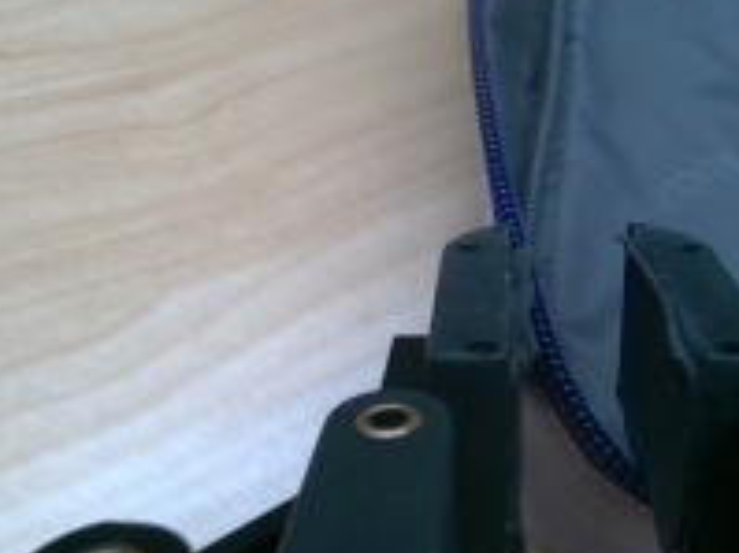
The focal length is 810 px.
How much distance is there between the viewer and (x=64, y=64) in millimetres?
208

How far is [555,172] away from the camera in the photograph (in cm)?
17.2

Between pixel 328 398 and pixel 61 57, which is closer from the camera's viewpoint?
pixel 328 398

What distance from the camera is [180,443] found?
0.488 feet

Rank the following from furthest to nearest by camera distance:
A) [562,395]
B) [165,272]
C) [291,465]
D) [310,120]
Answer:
1. [310,120]
2. [165,272]
3. [291,465]
4. [562,395]

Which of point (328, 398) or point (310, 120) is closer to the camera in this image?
point (328, 398)

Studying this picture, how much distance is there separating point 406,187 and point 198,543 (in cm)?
8.2

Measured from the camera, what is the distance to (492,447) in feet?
0.255

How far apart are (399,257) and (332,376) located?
0.029 meters

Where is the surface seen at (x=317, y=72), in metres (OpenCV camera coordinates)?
(-0.012, -0.050, 0.199)

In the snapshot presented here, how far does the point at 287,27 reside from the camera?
209mm

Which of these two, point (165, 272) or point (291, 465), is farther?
point (165, 272)

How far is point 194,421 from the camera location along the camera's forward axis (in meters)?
0.150

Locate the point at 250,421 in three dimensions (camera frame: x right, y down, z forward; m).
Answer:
(-0.020, 0.026, 0.150)

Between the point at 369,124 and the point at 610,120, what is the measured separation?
5.6 cm

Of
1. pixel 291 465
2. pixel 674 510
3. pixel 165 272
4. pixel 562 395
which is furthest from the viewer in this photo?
pixel 165 272

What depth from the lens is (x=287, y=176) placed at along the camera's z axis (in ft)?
0.593

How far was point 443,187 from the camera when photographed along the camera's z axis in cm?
17.5

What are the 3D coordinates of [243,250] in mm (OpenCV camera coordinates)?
(-25, -5, 171)

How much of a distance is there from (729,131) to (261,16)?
4.78 inches

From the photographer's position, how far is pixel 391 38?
0.669 ft

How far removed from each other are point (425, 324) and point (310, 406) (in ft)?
0.086

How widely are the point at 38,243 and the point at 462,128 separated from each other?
0.305ft
